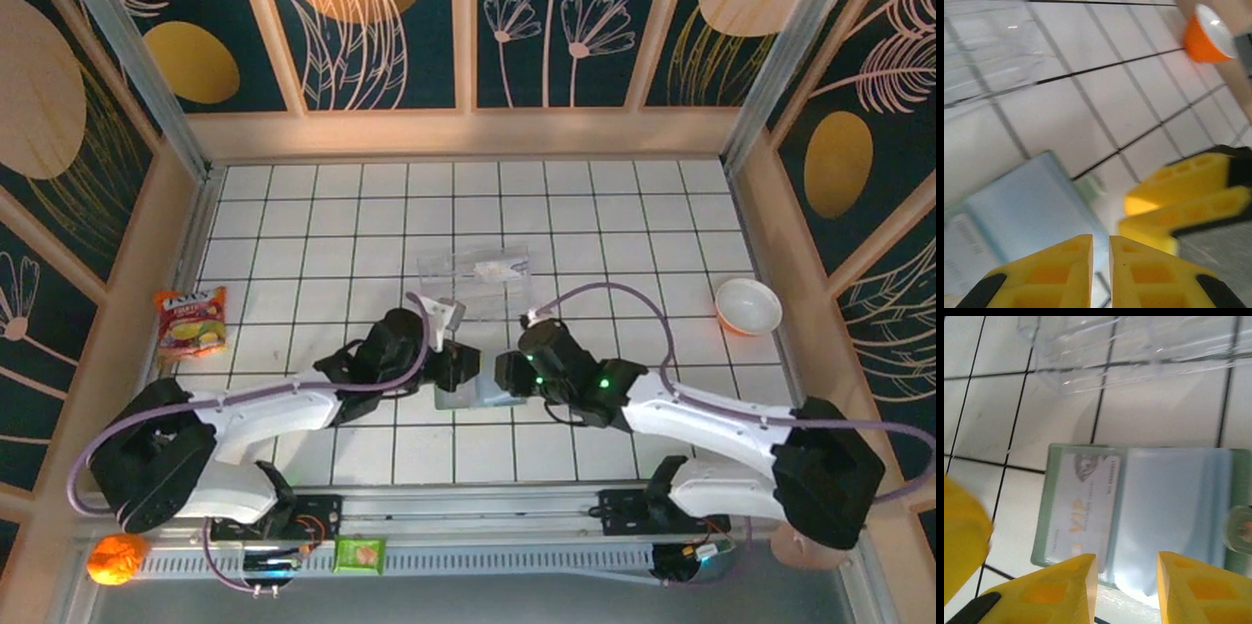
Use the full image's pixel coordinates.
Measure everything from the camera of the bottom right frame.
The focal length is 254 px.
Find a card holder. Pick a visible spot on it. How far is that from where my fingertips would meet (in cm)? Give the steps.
Where the fingertips would meet: pixel (1125, 566), depth ≈ 9.3 cm
Card holder: pixel (1172, 508), depth ≈ 16.1 cm
Ahead = object depth - fingertip depth = 16.1 - 9.3 = 6.8 cm
Right of the fingertips ≈ 3.1 cm
Down from the fingertips ≈ -1.1 cm
Distance = √(ahead² + right² + down²) = √(6.8² + 3.1² + (-1.1)²) = 7.6 cm
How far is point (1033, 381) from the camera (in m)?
0.256
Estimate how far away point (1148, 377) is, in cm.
19.6
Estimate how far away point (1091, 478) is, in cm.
19.8
